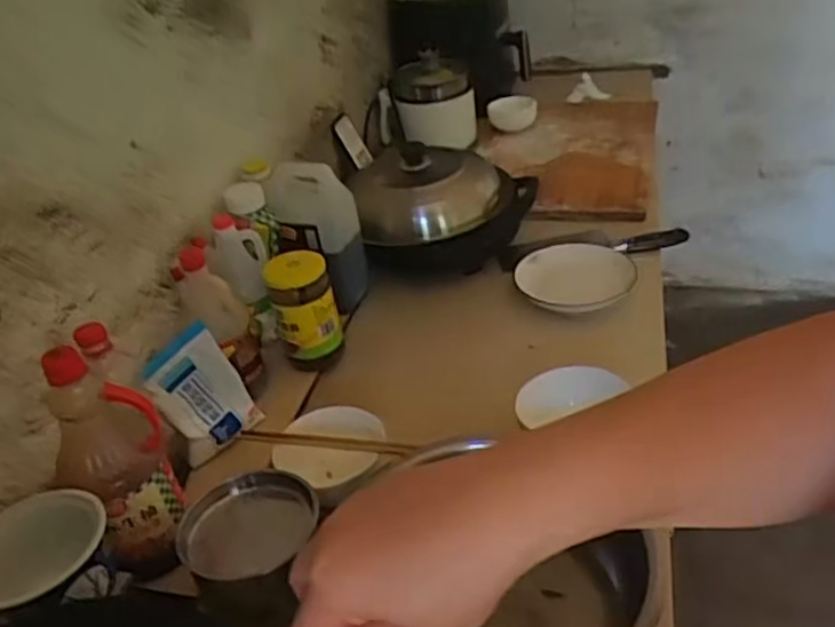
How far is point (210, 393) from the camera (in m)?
0.902
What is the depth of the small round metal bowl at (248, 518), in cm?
73.3
